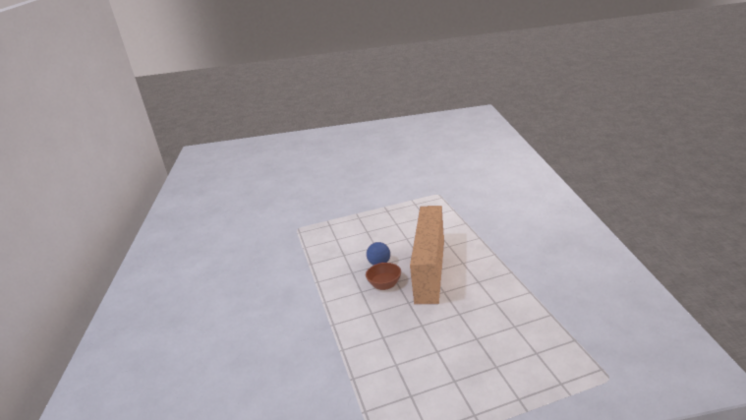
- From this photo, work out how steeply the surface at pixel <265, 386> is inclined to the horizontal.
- Around 0°.
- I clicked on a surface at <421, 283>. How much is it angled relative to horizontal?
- Around 90°.
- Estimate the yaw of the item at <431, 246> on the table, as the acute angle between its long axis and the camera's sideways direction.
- Around 81°.
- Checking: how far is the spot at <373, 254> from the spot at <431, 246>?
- Around 4.5 inches.
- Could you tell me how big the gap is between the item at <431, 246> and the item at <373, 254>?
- Around 1.8 inches.
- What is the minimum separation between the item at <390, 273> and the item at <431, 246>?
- Around 0.9 inches.
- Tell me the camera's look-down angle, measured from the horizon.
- Around 28°.
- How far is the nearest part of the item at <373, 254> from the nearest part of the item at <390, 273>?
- Around 0.2 inches.
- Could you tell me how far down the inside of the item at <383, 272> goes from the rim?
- Around 0.6 inches.
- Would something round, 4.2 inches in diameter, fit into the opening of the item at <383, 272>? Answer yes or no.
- No.
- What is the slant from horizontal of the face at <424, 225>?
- Around 0°.
